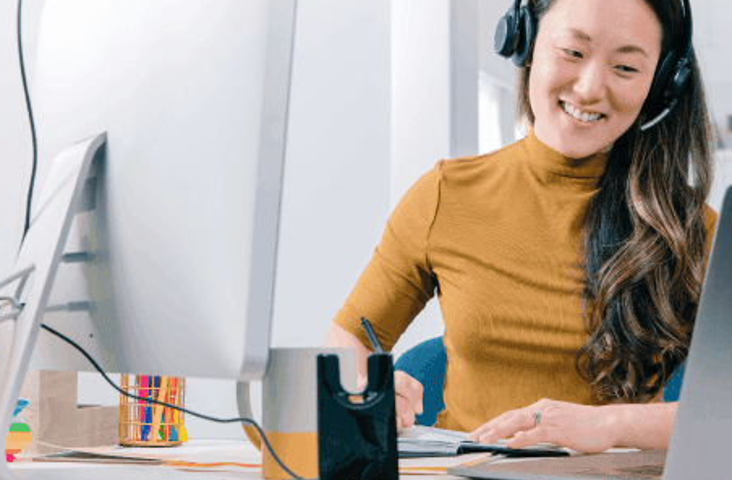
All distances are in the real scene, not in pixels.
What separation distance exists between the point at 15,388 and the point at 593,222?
35.5 inches

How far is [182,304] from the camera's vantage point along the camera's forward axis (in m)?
0.69

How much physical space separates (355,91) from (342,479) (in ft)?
6.83

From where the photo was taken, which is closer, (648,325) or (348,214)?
(648,325)

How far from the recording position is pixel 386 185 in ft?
8.83

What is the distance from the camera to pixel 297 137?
250 centimetres

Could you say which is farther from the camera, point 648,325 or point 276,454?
point 648,325

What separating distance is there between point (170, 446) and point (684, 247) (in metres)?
0.76

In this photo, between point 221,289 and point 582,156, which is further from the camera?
point 582,156

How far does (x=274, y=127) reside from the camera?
0.65 m

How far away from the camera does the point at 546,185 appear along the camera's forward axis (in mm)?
1434

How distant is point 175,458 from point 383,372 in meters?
0.39

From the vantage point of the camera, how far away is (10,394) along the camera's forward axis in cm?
74

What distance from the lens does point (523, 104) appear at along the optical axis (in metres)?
1.50

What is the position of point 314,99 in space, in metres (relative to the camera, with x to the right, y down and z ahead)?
(-0.14, -0.40, 2.52)

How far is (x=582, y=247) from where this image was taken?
1.36m

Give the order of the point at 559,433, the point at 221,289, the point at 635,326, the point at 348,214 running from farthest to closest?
the point at 348,214
the point at 635,326
the point at 559,433
the point at 221,289

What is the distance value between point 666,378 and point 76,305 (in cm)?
88

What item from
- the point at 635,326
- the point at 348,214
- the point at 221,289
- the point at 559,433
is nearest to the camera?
the point at 221,289

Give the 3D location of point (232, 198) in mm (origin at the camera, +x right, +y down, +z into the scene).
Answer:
(-98, -30, 655)

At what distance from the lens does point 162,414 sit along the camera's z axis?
1122 mm

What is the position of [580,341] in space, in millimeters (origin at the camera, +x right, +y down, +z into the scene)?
(321, 152, 1315)

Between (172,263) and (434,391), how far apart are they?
2.87 ft
